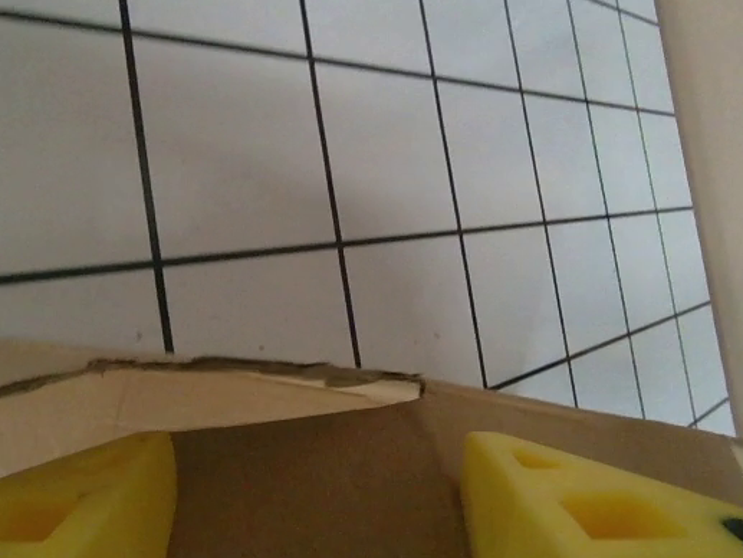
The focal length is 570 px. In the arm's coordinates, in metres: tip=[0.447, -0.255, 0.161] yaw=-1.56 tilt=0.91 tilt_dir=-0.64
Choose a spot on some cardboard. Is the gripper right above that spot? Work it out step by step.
Cardboard: pixel (337, 499)
Going straight down, the gripper lands at: (314, 457)
Gap right in the image ≈ 0.003 m
Gap up in the image ≈ -0.007 m
Image right, in the arm's axes = (cos(yaw), sin(yaw)) = (cos(-1.56), sin(-1.56)) = (0.011, -1.000)
Image up, in the arm's axes = (-sin(yaw), cos(yaw)) = (1.000, 0.011)
Move = gap right × image right + gap up × image up = 0.003 × (0.011, -1.000) + (-0.007) × (1.000, 0.011) = (-0.007, -0.003) m
Target = tip + move = (0.447, -0.255) + (-0.007, -0.003) = (0.440, -0.258) m
Distance to move = √((-0.007)² + (-0.003)²) = 0.008 m
Lined up (within 0.02 m)? 0.008 < 0.02, so yes
